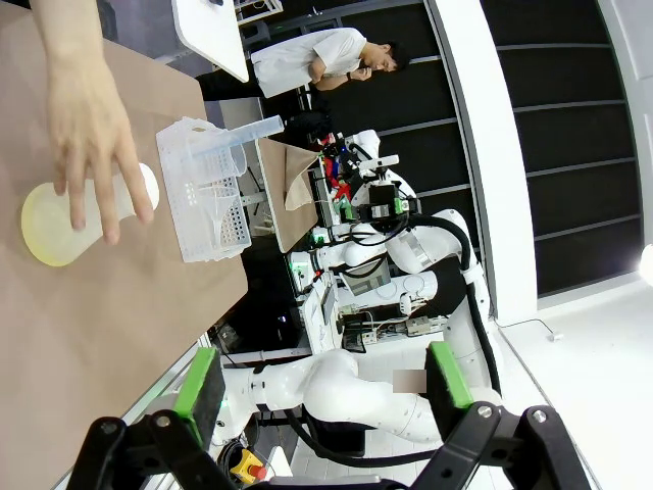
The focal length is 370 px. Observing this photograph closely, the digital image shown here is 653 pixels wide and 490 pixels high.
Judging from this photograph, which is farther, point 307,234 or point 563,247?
point 563,247

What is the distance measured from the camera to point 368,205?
67.0 cm

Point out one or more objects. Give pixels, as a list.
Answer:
- flask [64, 216]

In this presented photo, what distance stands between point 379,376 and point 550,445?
4.278 metres

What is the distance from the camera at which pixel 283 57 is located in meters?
1.991

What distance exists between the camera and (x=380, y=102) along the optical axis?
4669 mm

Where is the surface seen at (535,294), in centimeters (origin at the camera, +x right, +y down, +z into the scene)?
(286.8, 58.3, 446.2)

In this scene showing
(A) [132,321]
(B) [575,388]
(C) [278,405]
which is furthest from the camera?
(B) [575,388]

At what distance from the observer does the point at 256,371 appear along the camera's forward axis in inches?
33.02

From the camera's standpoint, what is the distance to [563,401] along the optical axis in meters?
2.725

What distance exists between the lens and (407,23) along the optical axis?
173.52 inches

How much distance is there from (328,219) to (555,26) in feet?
13.943

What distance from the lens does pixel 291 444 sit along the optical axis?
3.159 metres

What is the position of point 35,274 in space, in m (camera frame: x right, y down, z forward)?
(-0.339, 0.026, 0.337)

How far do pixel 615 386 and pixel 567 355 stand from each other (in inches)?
30.21

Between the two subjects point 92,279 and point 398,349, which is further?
point 398,349

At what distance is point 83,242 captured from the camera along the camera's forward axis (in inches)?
16.73

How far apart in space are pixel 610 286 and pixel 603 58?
334.8 cm
